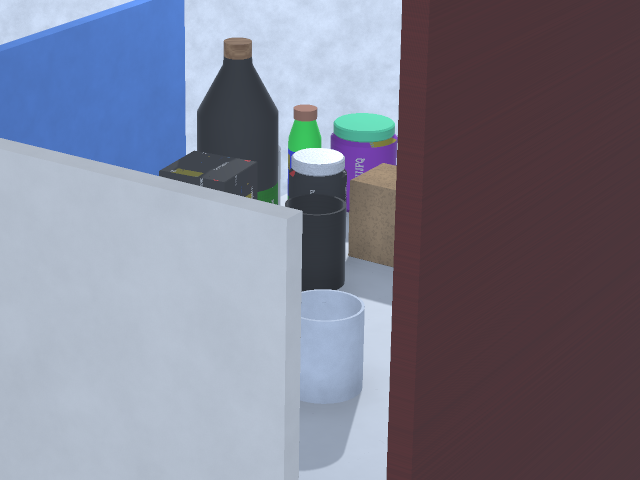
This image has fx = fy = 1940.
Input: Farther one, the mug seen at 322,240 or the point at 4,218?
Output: mug seen at 322,240
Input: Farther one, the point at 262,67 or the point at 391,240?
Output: point at 262,67
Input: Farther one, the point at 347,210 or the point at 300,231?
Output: point at 347,210
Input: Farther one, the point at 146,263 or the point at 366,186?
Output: point at 366,186
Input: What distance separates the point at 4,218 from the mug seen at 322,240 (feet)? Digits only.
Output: 2.5
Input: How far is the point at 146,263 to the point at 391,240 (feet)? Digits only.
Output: 2.9
